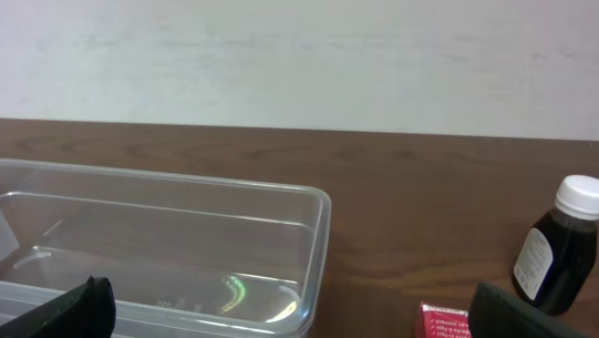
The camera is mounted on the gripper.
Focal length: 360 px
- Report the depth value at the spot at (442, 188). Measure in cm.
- 45.6 centimetres.
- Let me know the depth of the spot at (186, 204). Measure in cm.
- 30.1 centimetres.
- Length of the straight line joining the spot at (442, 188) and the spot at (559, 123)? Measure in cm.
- 26.6 centimetres.
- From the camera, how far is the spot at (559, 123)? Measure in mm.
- 563 millimetres.
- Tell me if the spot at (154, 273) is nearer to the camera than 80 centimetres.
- Yes.
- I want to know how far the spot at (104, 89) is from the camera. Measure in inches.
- 24.0 inches.
